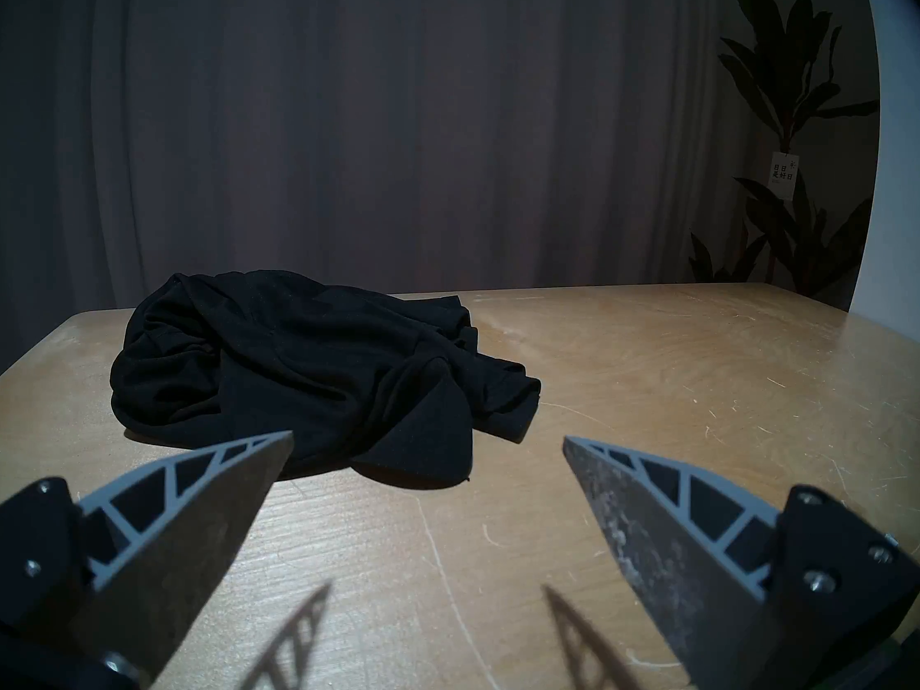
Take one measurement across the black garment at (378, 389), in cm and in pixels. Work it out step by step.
Actual size ≈ 27.4 cm
Endpoints: (120, 351), (535, 413)
Size in pixels = sqrt((535 - 120)^2 + (413 - 351)^2) = 420 px
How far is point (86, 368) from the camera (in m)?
0.298
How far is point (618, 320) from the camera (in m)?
0.480
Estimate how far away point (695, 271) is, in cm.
117.2
